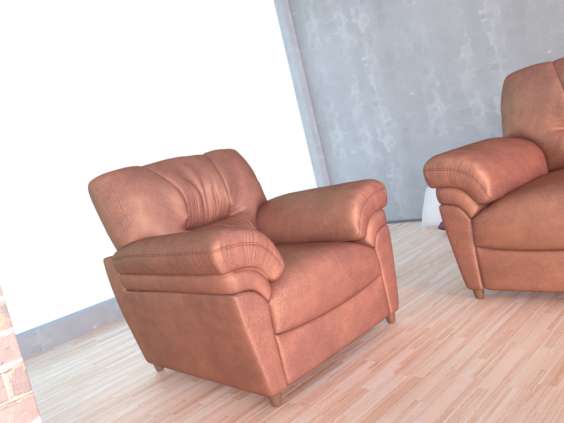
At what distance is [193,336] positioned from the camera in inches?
69.8

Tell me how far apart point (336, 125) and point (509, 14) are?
68.5 inches

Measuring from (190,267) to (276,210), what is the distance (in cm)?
81

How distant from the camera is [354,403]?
1523mm

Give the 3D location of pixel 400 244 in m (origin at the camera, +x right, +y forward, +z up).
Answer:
(0.86, 3.54, -0.24)

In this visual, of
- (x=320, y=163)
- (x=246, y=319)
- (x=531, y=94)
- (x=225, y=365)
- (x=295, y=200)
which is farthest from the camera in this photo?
(x=320, y=163)

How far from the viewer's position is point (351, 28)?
14.0 feet

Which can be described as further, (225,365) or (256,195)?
(256,195)

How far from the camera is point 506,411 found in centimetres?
130

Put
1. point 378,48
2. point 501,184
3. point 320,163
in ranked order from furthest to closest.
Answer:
point 320,163
point 378,48
point 501,184

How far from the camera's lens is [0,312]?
894mm

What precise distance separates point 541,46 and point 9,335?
11.5 feet

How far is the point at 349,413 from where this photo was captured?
1.48 meters

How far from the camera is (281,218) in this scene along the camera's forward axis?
2.25 m

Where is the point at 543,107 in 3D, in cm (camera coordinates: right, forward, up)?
(128, 239, 51)

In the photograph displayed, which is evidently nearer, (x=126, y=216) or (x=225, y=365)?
(x=225, y=365)

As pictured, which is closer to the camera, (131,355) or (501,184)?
(501,184)

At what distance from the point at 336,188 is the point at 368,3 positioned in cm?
260

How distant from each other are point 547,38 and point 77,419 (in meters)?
3.46

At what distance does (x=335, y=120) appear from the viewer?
463 cm

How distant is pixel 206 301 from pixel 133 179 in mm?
753

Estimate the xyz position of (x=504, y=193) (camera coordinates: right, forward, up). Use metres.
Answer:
(0.92, 2.03, 0.08)

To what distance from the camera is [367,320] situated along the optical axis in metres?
1.94
